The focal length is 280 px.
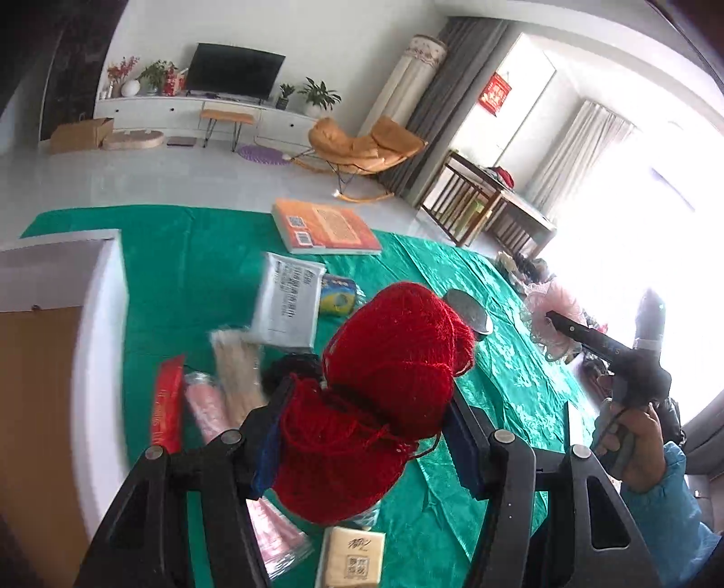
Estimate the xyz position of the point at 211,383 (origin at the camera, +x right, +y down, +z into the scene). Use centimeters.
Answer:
(-14.6, 6.8, 22.8)

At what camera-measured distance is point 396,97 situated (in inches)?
83.08

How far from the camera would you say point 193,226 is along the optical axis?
0.395 meters

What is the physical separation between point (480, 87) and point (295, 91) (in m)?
1.709

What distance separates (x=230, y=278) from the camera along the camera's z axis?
364mm

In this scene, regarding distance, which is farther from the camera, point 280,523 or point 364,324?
point 280,523

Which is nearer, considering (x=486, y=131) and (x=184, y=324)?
(x=184, y=324)

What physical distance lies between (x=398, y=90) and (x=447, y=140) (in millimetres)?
724

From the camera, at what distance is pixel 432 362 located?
0.094 m

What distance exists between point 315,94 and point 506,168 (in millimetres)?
2207

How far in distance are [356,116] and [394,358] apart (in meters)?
3.087

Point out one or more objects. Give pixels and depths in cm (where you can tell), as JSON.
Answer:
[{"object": "white box", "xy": [97, 344]}, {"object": "grey pouch", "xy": [288, 308], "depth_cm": 31.0}, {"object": "red packet", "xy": [165, 403], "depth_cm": 19.5}, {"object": "book", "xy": [324, 226], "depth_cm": 52.1}, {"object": "red yarn", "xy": [389, 385], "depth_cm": 9.4}]

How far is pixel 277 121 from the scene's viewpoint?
2.053 metres

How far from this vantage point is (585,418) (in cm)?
55.2

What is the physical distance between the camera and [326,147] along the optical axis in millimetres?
1699

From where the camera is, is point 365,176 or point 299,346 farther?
point 365,176

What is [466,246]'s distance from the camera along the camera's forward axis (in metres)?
2.339

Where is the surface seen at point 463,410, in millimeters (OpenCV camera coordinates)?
(33, 34, 88)
